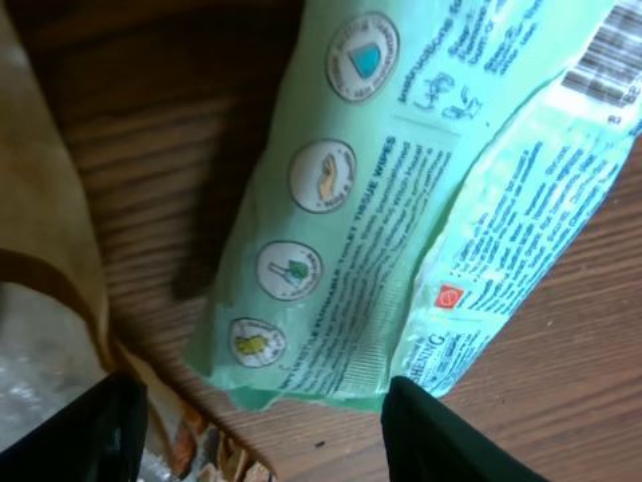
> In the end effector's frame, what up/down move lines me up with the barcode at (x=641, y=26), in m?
The gripper should go 0.073 m up.
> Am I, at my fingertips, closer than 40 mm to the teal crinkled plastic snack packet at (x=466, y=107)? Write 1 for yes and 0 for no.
0
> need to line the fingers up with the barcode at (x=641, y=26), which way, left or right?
right
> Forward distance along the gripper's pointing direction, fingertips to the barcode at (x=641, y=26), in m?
Looks like 0.007 m.
